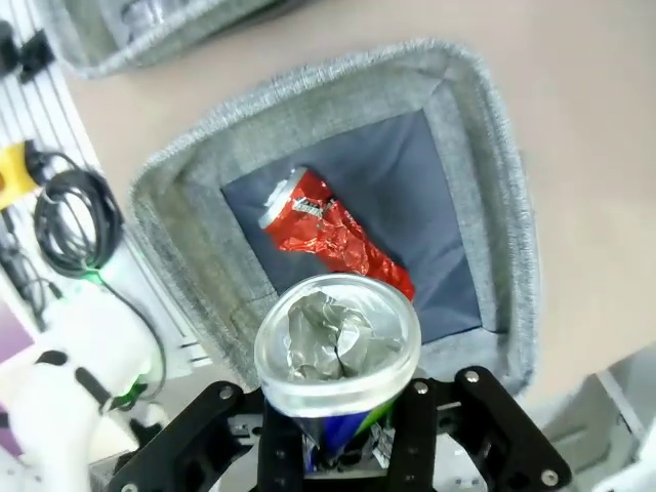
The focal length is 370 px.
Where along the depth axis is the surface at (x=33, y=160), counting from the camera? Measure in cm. The camera is 39 centimetres from the surface at (x=33, y=160).
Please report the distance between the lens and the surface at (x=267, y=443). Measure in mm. The camera is 90 millimetres from the surface at (x=267, y=443).
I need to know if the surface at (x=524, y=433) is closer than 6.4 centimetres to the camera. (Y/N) N
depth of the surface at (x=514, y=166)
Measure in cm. Roughly 18 centimetres.
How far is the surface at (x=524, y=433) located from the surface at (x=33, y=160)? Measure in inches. That's roughly 23 inches.
